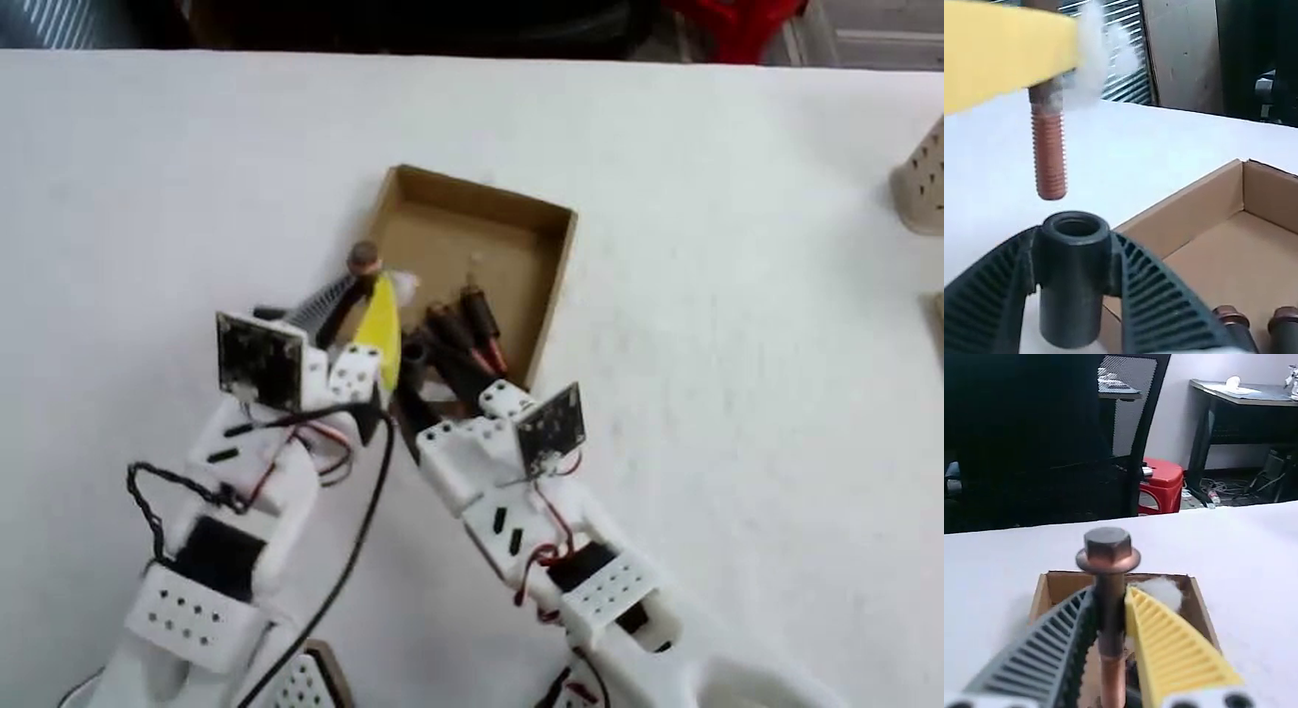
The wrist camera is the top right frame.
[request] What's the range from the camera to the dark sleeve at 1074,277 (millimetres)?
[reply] About 120 mm.
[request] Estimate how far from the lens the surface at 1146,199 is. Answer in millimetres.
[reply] About 380 mm.
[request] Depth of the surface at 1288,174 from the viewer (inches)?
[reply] About 12.3 in.
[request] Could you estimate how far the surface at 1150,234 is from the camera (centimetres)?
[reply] About 29.9 cm.
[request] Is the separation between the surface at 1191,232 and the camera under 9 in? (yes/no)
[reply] No.
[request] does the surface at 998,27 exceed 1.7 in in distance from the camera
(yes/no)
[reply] Yes.
